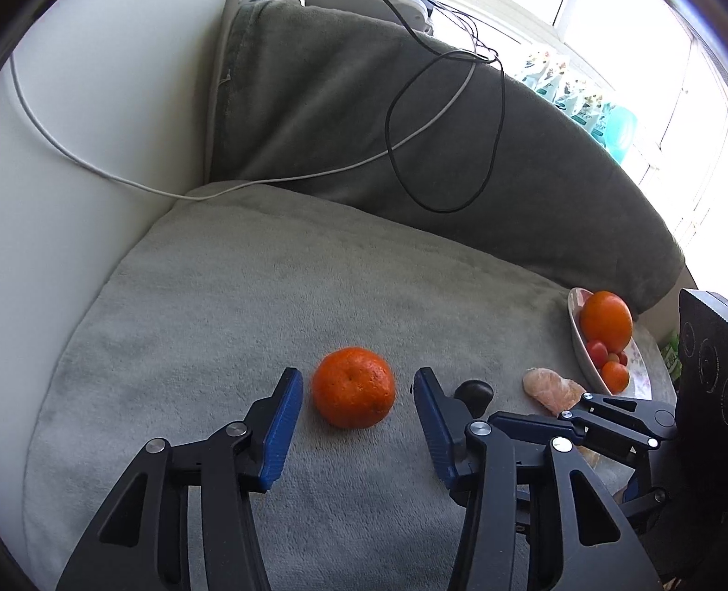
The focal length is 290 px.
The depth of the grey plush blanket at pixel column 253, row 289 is 17.4 centimetres.
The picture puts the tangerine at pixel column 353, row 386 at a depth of 12.2 centimetres.
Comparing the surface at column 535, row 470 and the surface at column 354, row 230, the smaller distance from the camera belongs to the surface at column 535, row 470.
